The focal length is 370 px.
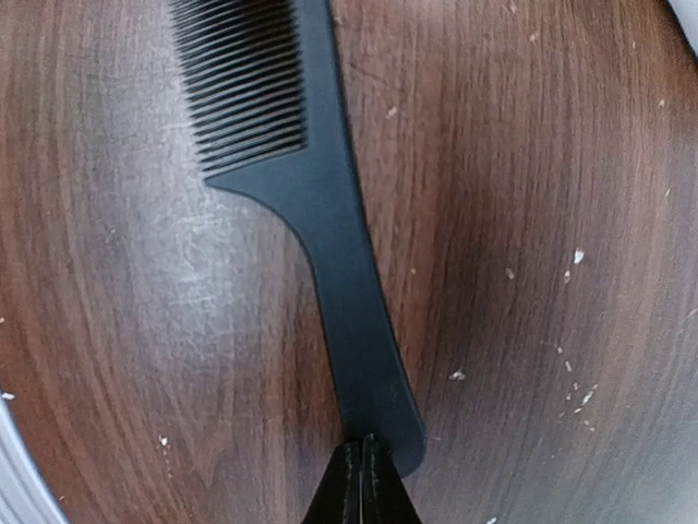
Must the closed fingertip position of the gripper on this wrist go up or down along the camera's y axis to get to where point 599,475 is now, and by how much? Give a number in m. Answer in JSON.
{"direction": "down", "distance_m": 0.032}

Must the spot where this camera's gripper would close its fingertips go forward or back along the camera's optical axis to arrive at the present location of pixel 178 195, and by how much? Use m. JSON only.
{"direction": "back", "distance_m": 0.017}

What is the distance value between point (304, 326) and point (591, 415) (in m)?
0.098

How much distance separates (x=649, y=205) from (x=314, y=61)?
9.7cm

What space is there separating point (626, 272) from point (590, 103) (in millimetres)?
48

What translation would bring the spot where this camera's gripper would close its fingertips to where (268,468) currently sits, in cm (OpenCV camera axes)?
(-2.7, 0.7, 0.3)

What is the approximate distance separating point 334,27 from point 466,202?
0.157 ft

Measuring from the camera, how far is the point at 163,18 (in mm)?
64

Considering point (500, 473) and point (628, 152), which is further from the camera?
point (500, 473)

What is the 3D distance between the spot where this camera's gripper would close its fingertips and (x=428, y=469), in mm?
23

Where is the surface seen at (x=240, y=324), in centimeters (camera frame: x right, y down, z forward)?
(-2.7, 1.5, 8.3)

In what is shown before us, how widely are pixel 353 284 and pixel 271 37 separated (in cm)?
5.7

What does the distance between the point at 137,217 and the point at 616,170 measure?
0.120 metres

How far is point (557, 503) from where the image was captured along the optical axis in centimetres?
11.0

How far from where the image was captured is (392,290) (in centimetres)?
8.3

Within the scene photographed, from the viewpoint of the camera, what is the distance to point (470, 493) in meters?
0.103

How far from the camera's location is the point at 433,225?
8.0 cm

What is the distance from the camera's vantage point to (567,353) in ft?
0.298

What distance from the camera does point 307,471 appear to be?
0.314 ft

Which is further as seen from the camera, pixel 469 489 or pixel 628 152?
pixel 469 489

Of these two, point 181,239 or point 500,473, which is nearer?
point 181,239

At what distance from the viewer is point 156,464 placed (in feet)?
0.307

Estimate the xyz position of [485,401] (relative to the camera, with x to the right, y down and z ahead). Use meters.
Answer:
(0.036, 0.039, 0.093)

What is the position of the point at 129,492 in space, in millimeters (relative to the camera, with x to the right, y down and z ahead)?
(-81, 84, 97)

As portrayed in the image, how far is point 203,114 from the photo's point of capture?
0.233ft
